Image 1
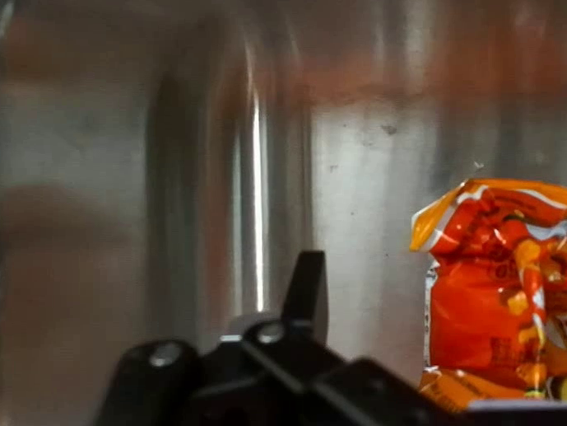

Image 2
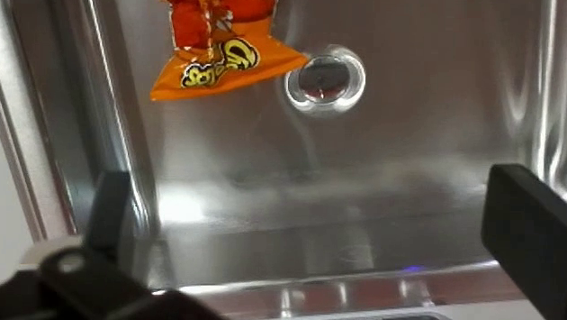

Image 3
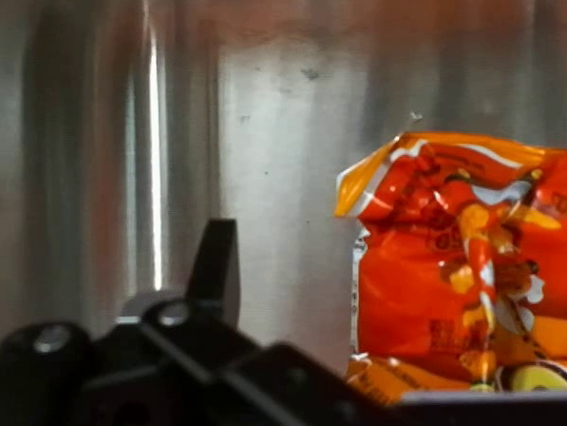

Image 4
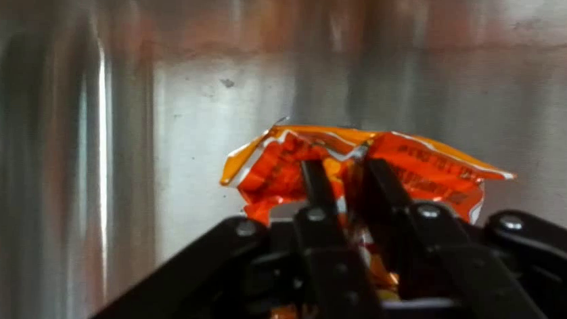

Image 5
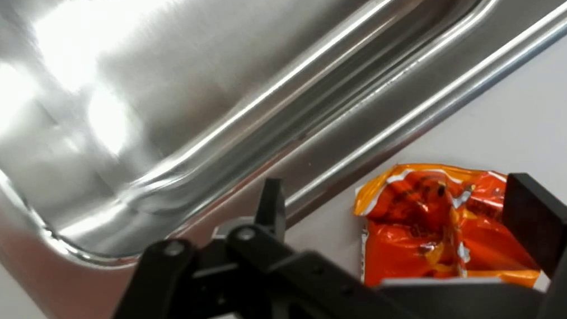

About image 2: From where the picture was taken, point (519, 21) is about 54.0 cm away.
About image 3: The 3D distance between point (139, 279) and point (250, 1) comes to 9.0 cm.
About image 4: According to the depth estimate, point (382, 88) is 19.5 cm from the camera.
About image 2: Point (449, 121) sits 58.1 cm from the camera.
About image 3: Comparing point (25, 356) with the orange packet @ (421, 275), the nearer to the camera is point (25, 356).
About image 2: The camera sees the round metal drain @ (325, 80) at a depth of 55.9 cm.
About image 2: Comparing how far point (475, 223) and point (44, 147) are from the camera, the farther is point (475, 223).
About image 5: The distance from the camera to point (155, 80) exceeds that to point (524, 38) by 14.4 cm.
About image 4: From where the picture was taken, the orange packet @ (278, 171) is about 15.8 cm away.
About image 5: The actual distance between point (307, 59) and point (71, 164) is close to 18.6 cm.
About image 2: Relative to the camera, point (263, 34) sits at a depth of 50.7 cm.
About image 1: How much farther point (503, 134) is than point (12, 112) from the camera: 5.7 cm.
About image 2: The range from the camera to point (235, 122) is 57.3 cm.
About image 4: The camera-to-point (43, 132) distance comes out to 17.3 cm.
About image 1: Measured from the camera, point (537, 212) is 18.1 cm away.
